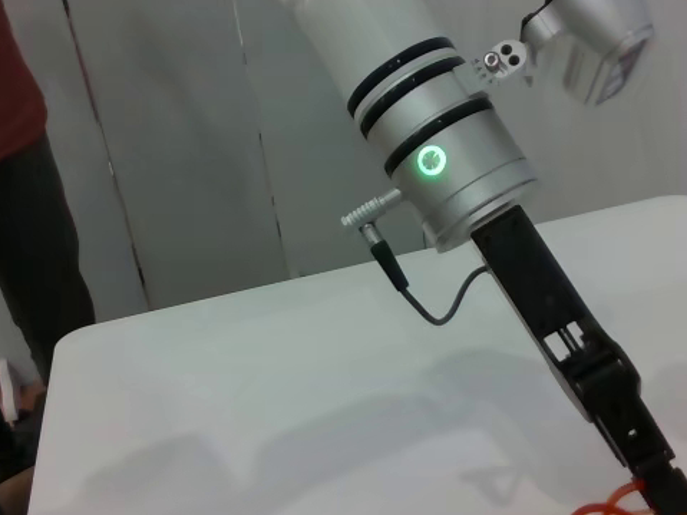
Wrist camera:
Operator: The point at (273, 96) nearer to the lens than the point at (484, 502)? Reply YES or NO.
Robot: NO
Operator: How far do you reckon the point at (248, 270) is from the point at (254, 115)?
Robot: 1.3 feet
Operator: Between the point at (261, 121) and the point at (273, 96), what's the distance?
Robot: 0.2 feet
Operator: The point at (326, 218) closer than the point at (89, 489)? Reply YES or NO.
Robot: NO
Operator: Estimate the real-world distance between the point at (89, 489) and the point at (484, 502).
Robot: 0.8 feet
Operator: depth of the point at (254, 115)
Robot: 6.7 feet
Operator: If I'm looking through this camera, how far away is the point at (248, 270)?
Robot: 7.2 feet
